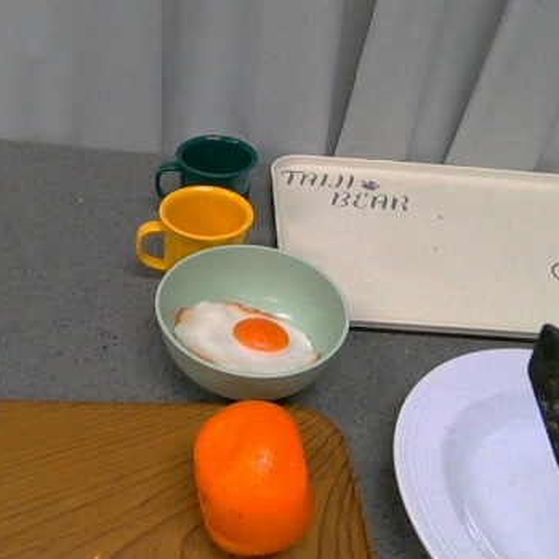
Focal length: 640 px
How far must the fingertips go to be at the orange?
about 9.0 inches
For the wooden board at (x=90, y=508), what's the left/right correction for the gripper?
2.8 inches left
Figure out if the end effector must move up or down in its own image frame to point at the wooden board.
down
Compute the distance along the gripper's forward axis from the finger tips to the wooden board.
about 5.9 inches
